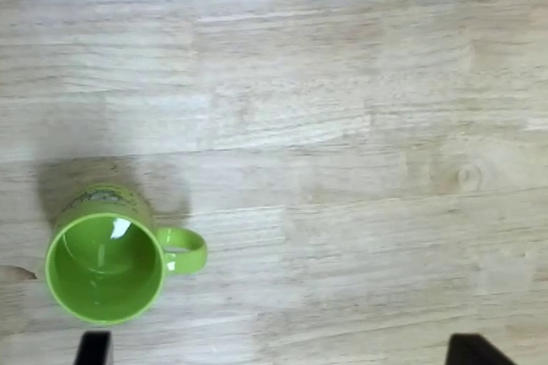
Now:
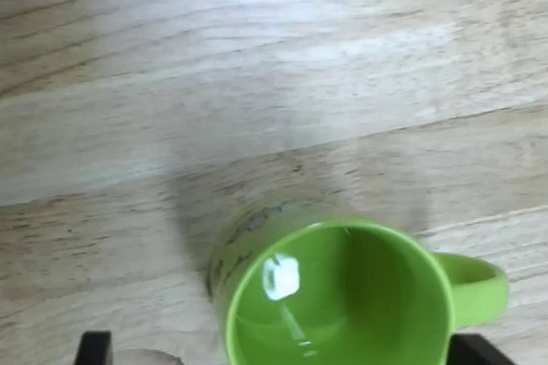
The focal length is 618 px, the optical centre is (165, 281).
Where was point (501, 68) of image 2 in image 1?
[237, 125]
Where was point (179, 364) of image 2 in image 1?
[34, 277]
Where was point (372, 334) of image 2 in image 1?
[141, 272]
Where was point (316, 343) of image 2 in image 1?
[111, 273]
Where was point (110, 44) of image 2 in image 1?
[2, 77]
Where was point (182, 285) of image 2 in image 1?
[38, 229]
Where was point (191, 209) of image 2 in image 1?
[47, 184]
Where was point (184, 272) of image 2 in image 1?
[40, 221]
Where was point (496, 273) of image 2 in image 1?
[202, 246]
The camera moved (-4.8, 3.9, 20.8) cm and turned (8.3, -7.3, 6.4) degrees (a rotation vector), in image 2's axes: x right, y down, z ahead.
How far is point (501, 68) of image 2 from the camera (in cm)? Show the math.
In image 1: (237, 125)
Lens distortion: small
Without the rotation = (237, 125) rotated by (-8.3, 7.3, -6.4) degrees = (302, 204)
Shift in x = 302 - 501 = -199 px
Pixels from centre = 302 - 165 = 137 px
Depth = (focal length * move right - pixels from centre * move ahead) / shift = (618 * (-4.8) - 137 * 20.8) / (-199) = (-2966.4 - 2849.6) / (-199) = -5816 / (-199) = 29.2 cm
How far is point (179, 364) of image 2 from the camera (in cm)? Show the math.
In image 1: (34, 277)
Lens distortion: small
Without the rotation = (34, 277) rotated by (-8.3, 7.3, -6.4) degrees = (119, 376)
Shift in x = 119 - 179 = -60 px
Pixels from centre = 119 - 165 = -46 px
Depth = (focal length * move right - pixels from centre * move ahead) / shift = (618 * (-4.8) - (-46) * 20.8) / (-60) = (-2966.4 - (-956.8)) / (-60) = -2009.6 / (-60) = 33.5 cm
